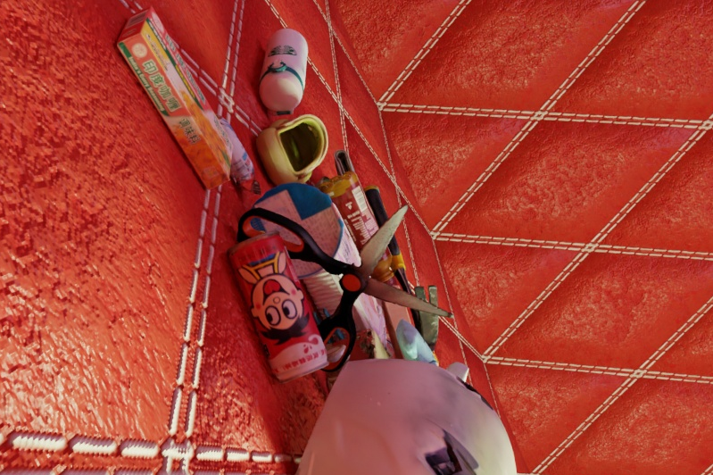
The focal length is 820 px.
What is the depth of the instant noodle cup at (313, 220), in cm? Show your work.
Edge pixels: (269, 189), (334, 256)
Actual size across the view ≈ 10.0 cm
Size in pixels = √((334 − 269)² + (256 − 189)²) = 93 px
Depth = focal length × actual size ÷ size in pixels = 820 × 10.0 ÷ 93 = 88.2 cm
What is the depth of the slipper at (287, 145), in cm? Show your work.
Edge pixels: (256, 146), (328, 146)
Actual size across the view ≈ 9.4 cm
Size in pixels = 328 − 256 = 72 px
Depth = focal length × actual size ÷ size in pixels = 820 × 9.4 ÷ 72 = 107.1 cm
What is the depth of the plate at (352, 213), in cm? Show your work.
Edge pixels: (323, 177), (367, 242)
Actual size across the view ≈ 12.1 cm
Size in pixels = √((367 − 323)² + (242 − 177)²) = 78 px
Depth = focal length × actual size ÷ size in pixels = 820 × 12.1 ÷ 78 = 127.2 cm
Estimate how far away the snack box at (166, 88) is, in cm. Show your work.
Edge pixels: (129, 17), (225, 182)
Actual size across the view ≈ 17.5 cm
Size in pixels = √((225 − 129)² + (182 − 17)²) = 191 px
Depth = focal length × actual size ÷ size in pixels = 820 × 17.5 ÷ 191 = 75.1 cm
